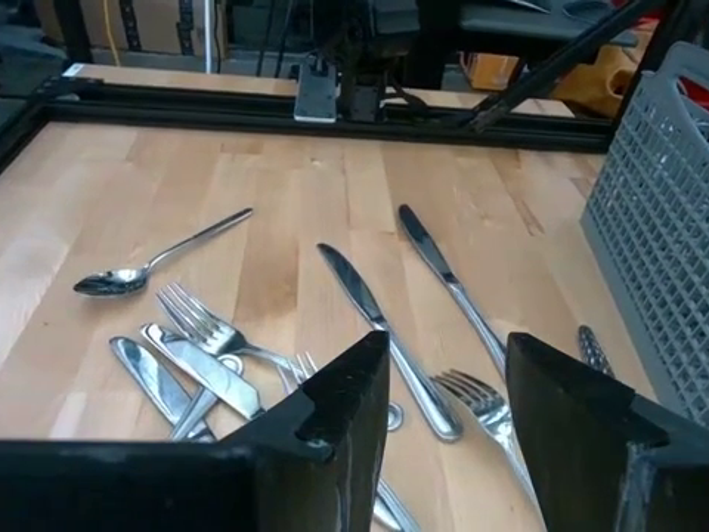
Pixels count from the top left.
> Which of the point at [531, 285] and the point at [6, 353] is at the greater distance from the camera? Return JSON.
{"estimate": "point at [531, 285]"}
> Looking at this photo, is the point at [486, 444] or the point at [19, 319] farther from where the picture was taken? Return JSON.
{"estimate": "point at [19, 319]"}
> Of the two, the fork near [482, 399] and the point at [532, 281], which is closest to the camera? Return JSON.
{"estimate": "fork near [482, 399]"}
